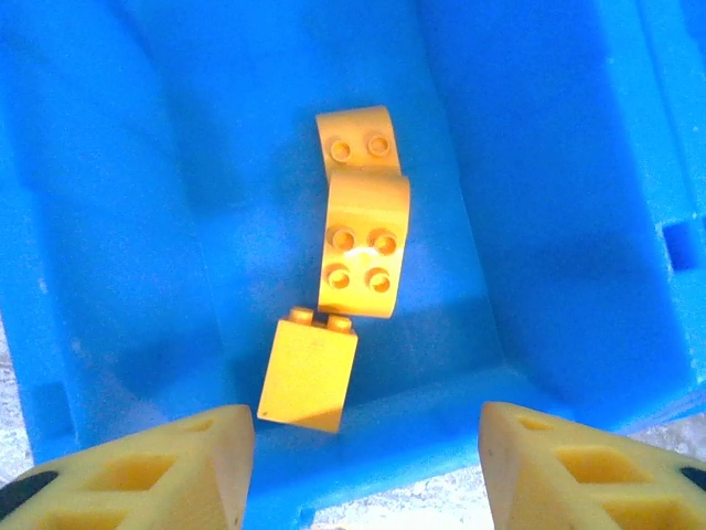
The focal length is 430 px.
**Is it the point at (x=548, y=347) or the point at (x=588, y=437) that's farther from the camera?**
The point at (x=548, y=347).

**How far into the scene is the point at (x=599, y=490), counting from the camera?**
Roughly 5.8 cm.

**Compute the depth of the point at (x=327, y=359) in camera coordinates.**
Roughly 16.7 cm.

**I'm trying to tell which is farther from the camera, the point at (x=27, y=106) or the point at (x=365, y=322).**
The point at (x=365, y=322).

**Work out how far the point at (x=308, y=57) is from the camera's viewpoint.**
Roughly 20.3 cm.

